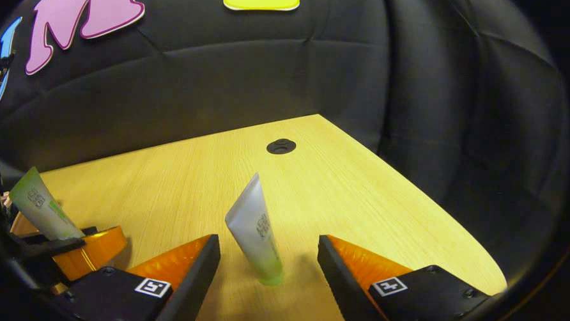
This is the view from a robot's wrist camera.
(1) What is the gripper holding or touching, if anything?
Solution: The gripper's fingers are open and it does not appear to be holding anything.
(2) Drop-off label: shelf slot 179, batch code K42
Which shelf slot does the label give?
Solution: Shelf slot 179
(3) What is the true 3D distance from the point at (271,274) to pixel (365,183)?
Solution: 19.7 cm
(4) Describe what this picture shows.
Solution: A pale tube with a green lower end stands on a light wooden table between two orange and black gripper fingers, with a dark backdrop behind.
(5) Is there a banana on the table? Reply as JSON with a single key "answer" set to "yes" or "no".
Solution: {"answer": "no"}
